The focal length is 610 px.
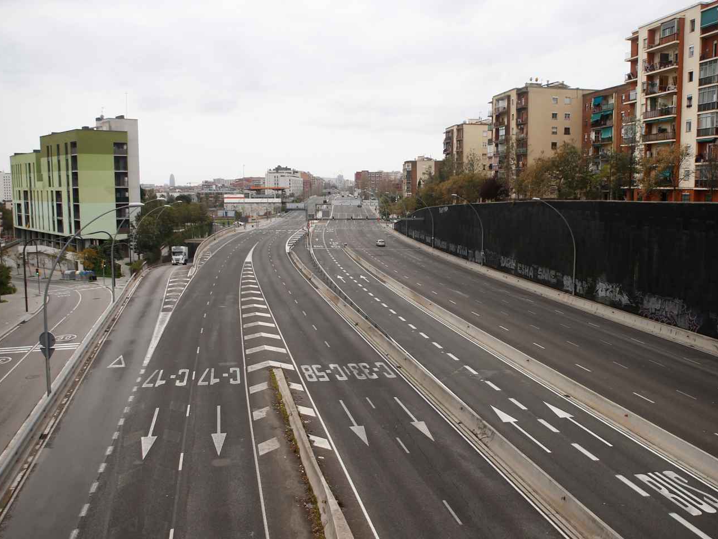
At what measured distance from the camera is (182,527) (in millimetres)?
16450

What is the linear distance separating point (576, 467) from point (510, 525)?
14.5 feet

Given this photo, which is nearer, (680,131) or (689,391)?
(689,391)

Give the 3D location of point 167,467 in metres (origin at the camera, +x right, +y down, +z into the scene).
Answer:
(-6.21, 6.44, 20.35)

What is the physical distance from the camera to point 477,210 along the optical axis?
73.5 meters

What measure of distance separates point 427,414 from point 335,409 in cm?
389

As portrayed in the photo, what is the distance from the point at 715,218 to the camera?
111ft

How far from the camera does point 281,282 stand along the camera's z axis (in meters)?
62.8

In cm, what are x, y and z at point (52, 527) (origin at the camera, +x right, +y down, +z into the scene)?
(-816, 689, 1691)

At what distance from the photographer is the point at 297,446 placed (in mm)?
21335

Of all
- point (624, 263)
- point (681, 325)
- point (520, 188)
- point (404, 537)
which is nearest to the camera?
point (404, 537)

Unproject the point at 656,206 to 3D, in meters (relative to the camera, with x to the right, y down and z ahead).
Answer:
(19.81, -4.21, 39.48)

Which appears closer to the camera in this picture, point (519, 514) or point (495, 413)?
point (519, 514)

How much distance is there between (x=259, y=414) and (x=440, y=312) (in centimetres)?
2095

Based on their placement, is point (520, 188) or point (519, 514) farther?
point (520, 188)

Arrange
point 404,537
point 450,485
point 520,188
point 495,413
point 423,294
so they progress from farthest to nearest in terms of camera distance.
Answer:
point 520,188
point 423,294
point 495,413
point 450,485
point 404,537

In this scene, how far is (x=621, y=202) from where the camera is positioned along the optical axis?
43.4 meters

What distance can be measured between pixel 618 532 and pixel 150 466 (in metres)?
14.4

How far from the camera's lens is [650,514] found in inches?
624

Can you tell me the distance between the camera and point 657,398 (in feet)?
82.1

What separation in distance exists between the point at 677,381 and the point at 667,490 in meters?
11.7

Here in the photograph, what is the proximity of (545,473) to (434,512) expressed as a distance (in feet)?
12.7

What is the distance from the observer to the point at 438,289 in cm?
5594
